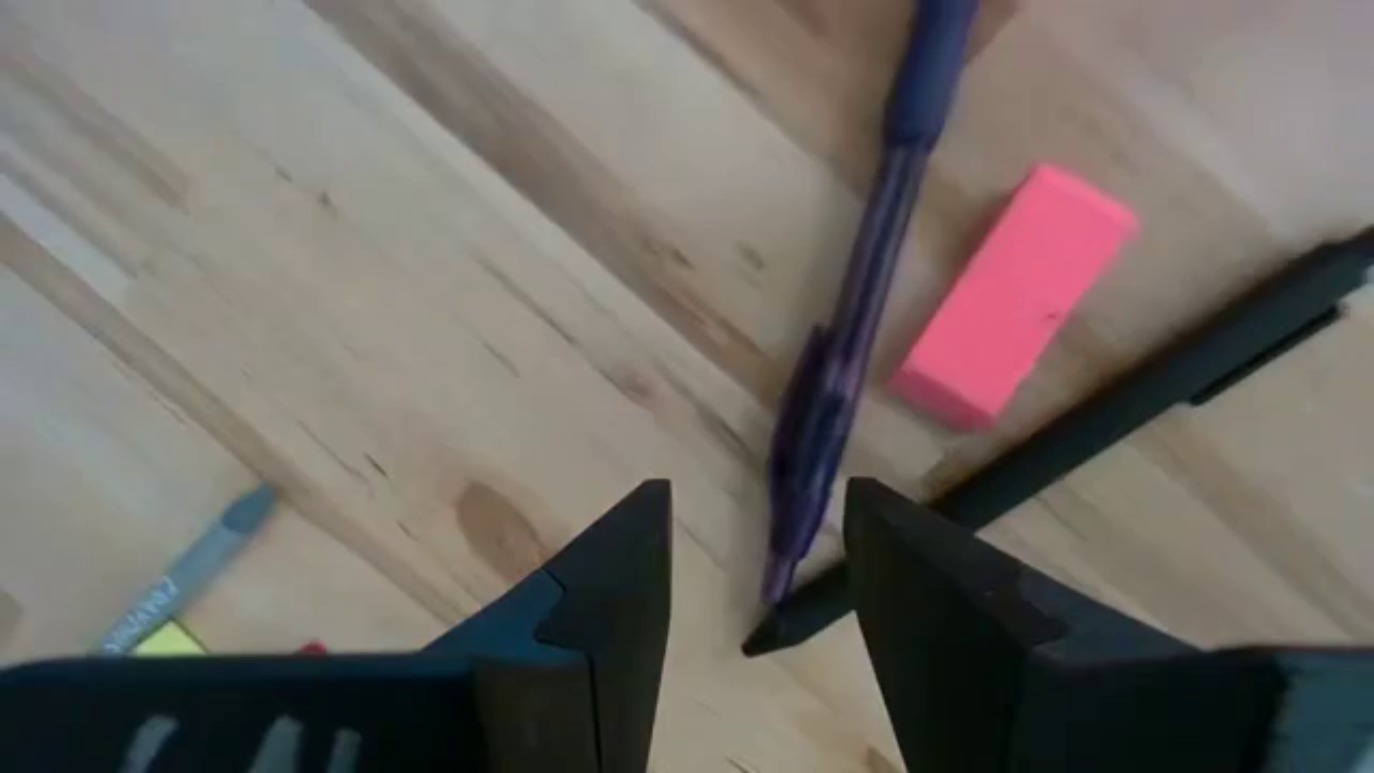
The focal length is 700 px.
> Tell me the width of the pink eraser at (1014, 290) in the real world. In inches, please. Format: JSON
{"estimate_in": 0.8}
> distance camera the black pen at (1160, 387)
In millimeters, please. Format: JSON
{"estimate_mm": 131}
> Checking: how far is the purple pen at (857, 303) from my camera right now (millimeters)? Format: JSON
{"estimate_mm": 136}
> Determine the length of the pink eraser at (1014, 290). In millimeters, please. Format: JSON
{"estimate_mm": 51}
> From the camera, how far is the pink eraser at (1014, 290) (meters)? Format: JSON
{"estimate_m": 0.131}
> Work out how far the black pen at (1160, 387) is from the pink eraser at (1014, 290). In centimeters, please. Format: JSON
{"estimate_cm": 3.3}
